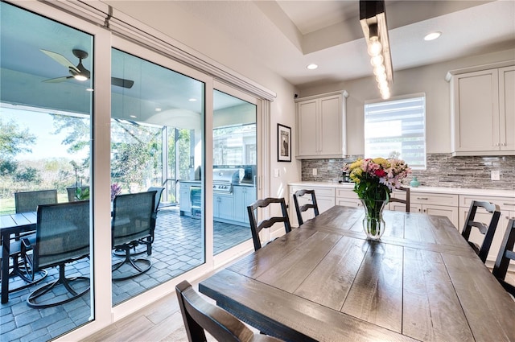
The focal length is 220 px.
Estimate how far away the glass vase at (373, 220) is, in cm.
145.2
